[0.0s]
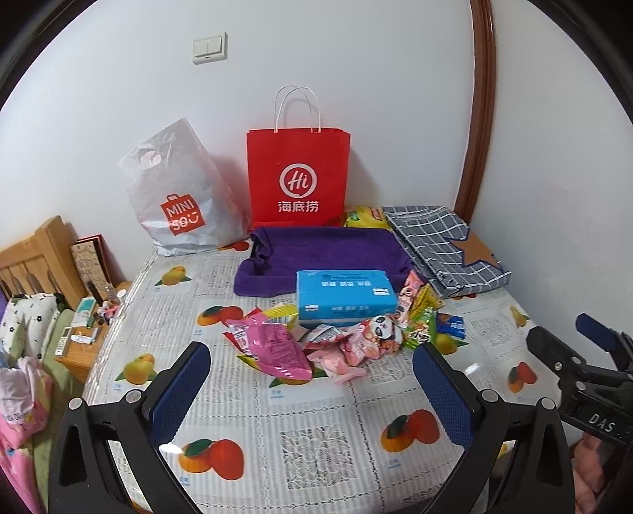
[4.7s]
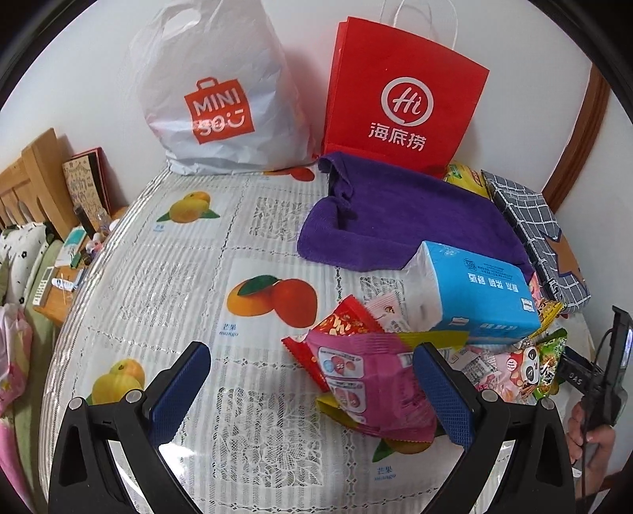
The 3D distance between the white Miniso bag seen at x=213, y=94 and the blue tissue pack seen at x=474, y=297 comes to 38.0 cm.
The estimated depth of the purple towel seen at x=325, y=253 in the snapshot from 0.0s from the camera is 55.9 cm.
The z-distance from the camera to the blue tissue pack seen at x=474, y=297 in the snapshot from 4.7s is 17.7 cm.
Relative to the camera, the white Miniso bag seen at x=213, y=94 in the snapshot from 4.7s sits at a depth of 23.8 cm.
